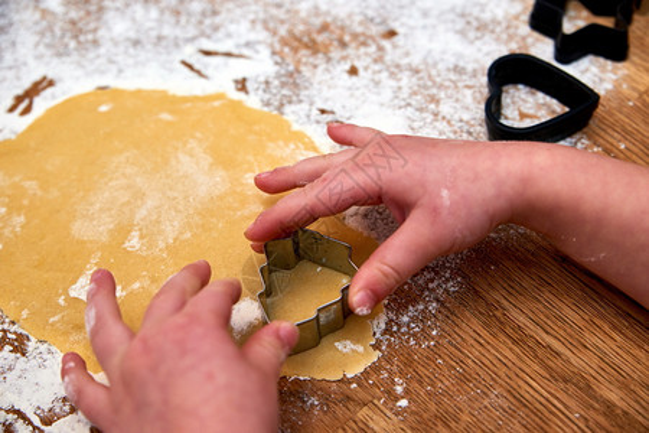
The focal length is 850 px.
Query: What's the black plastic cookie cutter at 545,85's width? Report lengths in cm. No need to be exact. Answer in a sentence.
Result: The real width of the black plastic cookie cutter at 545,85 is roughly 5cm.
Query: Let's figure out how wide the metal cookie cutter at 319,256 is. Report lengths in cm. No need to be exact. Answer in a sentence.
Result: Measured across, the metal cookie cutter at 319,256 comes to 5cm.
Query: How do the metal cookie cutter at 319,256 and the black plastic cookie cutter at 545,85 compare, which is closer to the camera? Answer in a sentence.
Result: Of the metal cookie cutter at 319,256 and the black plastic cookie cutter at 545,85, nearest the camera position is the metal cookie cutter.
